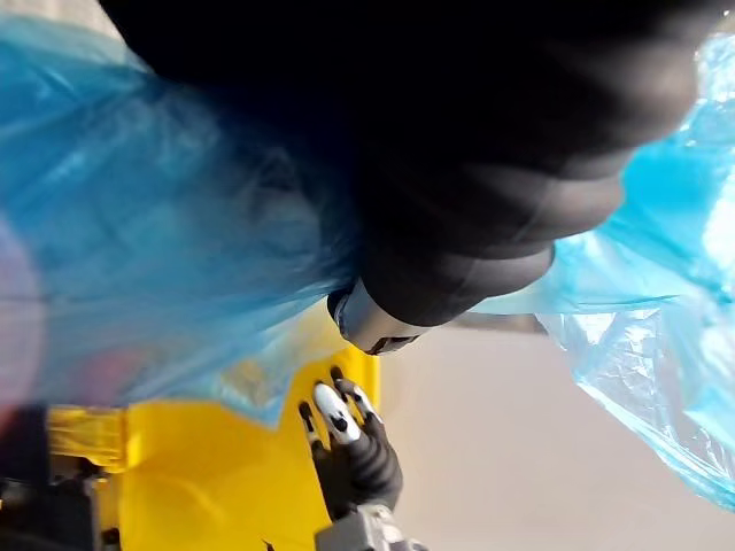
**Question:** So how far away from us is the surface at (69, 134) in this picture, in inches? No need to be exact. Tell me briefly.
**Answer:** The surface at (69, 134) appears at a camera distance of 3 inches.

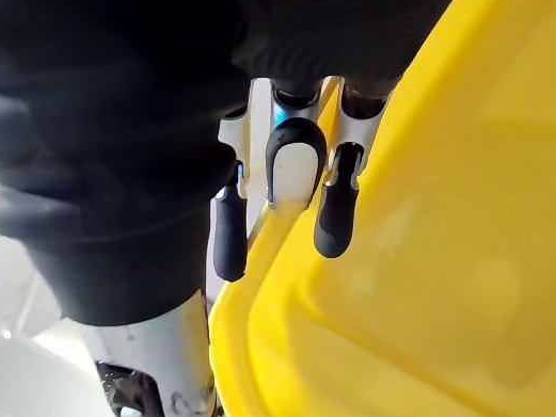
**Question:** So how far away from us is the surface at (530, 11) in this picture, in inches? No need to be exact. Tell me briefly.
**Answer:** The surface at (530, 11) appears at a camera distance of 6 inches.

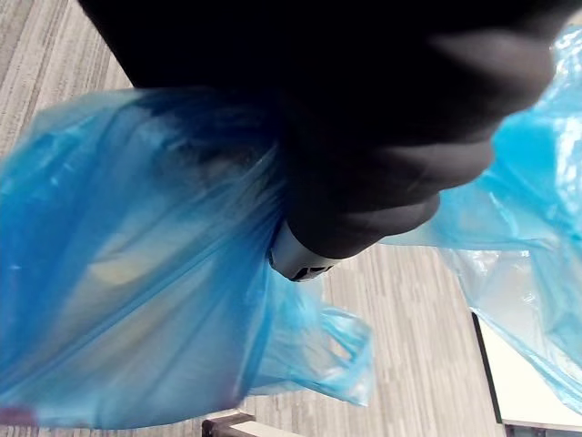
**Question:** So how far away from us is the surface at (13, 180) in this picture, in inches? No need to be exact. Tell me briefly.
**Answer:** The surface at (13, 180) appears at a camera distance of 3 inches.

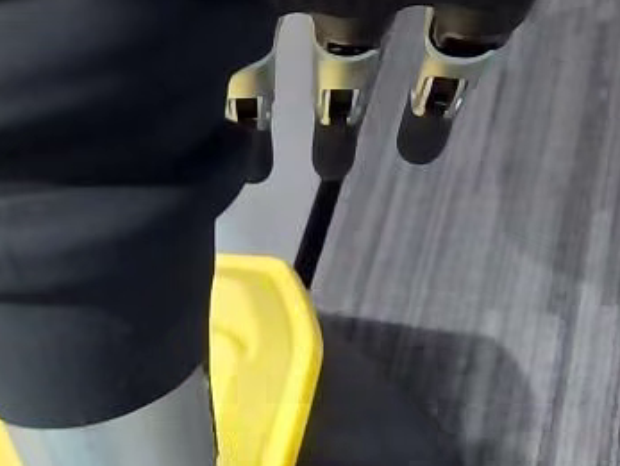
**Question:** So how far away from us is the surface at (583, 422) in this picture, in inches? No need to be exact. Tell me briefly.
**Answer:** The surface at (583, 422) appears at a camera distance of 23 inches.

